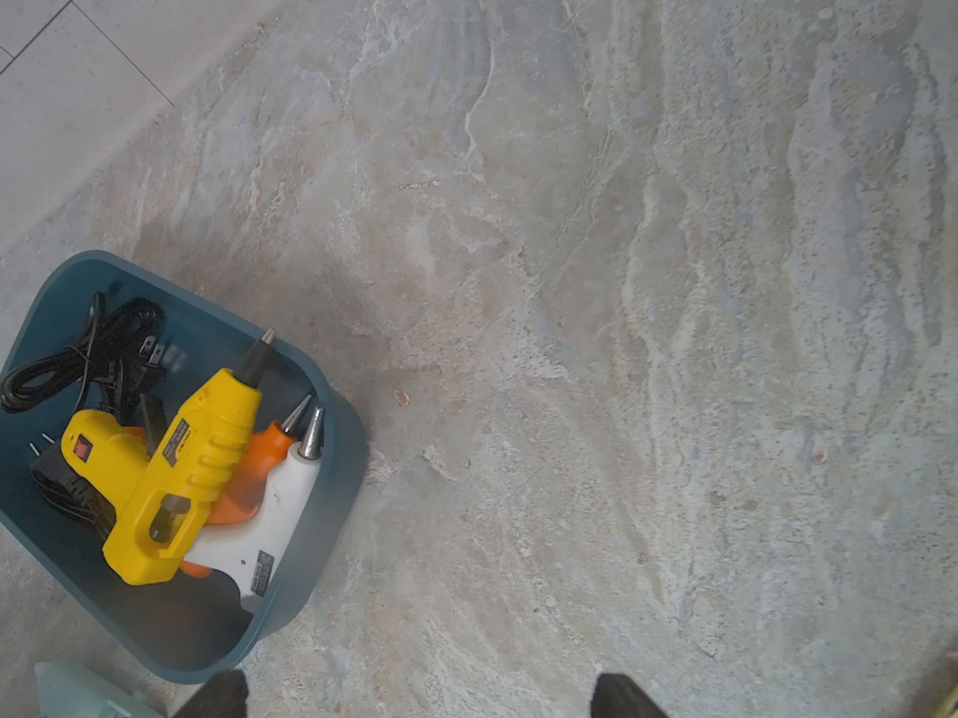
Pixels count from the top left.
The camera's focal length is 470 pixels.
After a vertical cut through the gripper's center, which piece, right or left, should I keep to hold on to the yellow glue gun at (161, 491)?
[1] right
[2] left
[2]
To bring the yellow glue gun at (161, 491) within the gripper's grasp, should the gripper travel toward the camera image's left side?
[1] no
[2] yes
[2]
